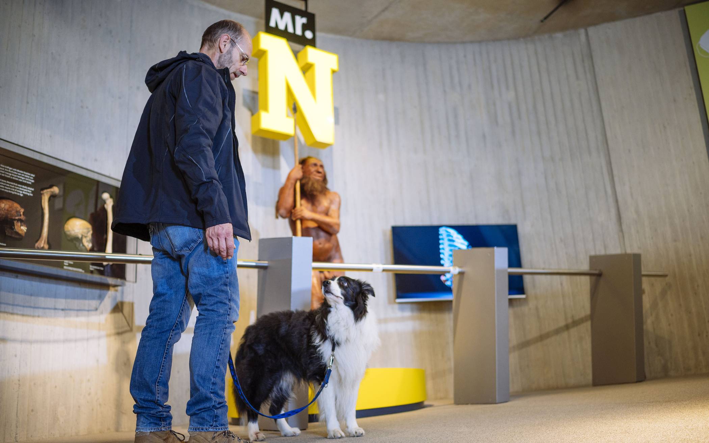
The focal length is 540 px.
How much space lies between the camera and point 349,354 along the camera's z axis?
8.24 feet

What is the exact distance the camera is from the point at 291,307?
9.07ft

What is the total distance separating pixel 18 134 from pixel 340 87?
3.18 metres

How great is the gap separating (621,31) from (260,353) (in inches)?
209

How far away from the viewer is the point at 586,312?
559 centimetres

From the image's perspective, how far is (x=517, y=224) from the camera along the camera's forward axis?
18.9ft

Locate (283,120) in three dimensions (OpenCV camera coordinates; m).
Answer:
(-0.62, -0.87, 4.70)

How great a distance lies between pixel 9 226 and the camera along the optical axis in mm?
3047

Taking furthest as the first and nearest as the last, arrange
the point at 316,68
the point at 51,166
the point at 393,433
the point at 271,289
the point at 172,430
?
the point at 316,68 → the point at 51,166 → the point at 271,289 → the point at 393,433 → the point at 172,430

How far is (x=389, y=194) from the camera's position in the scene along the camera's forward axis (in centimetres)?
565

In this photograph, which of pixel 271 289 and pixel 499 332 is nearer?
pixel 271 289

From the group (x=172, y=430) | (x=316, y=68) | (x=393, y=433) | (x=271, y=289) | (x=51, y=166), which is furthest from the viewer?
(x=316, y=68)

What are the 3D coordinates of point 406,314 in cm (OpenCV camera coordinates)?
(51, 93, 541)

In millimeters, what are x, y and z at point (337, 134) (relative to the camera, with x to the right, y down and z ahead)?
(-175, -895, 5578)

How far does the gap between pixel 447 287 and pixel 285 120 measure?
225 centimetres

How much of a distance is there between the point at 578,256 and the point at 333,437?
408 cm

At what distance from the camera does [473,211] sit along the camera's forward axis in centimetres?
578

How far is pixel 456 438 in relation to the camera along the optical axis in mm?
2018

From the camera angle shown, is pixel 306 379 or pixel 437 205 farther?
pixel 437 205

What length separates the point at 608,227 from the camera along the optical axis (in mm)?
5598

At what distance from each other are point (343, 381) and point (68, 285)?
201cm

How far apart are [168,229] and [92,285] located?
7.28 ft
